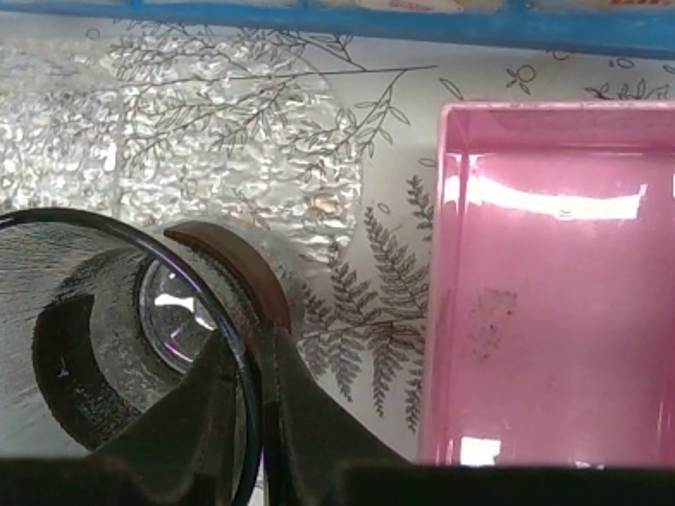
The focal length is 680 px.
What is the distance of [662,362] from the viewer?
231mm

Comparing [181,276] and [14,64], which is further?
[14,64]

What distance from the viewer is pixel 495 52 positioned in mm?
245

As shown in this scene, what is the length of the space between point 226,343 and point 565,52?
0.561 ft

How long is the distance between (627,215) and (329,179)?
102mm

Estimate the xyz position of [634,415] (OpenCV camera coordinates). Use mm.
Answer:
(97, 54, 233)

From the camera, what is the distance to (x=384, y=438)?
255 millimetres

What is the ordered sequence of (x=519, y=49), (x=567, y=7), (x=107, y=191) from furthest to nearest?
(x=107, y=191) > (x=519, y=49) > (x=567, y=7)

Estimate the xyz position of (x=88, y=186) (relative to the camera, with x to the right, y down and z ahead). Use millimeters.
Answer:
(-107, -29, 282)

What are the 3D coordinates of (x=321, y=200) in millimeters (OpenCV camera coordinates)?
(-7, -20, 259)

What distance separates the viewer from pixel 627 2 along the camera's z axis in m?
0.212

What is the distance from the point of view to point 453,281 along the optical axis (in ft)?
0.781

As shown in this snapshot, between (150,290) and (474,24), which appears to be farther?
(474,24)

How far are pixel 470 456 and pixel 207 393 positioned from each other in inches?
6.51

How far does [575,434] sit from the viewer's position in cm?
23.8

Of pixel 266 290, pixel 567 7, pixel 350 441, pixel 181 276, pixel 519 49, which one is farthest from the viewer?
pixel 519 49

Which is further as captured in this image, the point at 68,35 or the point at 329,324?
the point at 68,35

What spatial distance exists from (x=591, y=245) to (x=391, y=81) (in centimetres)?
9.0

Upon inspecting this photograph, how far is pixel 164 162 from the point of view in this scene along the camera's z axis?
10.79 inches

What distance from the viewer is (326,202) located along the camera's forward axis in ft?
0.850

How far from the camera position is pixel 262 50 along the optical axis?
0.264 metres

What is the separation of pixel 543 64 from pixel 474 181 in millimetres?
46

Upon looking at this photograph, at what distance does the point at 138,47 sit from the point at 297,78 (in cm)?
7.2
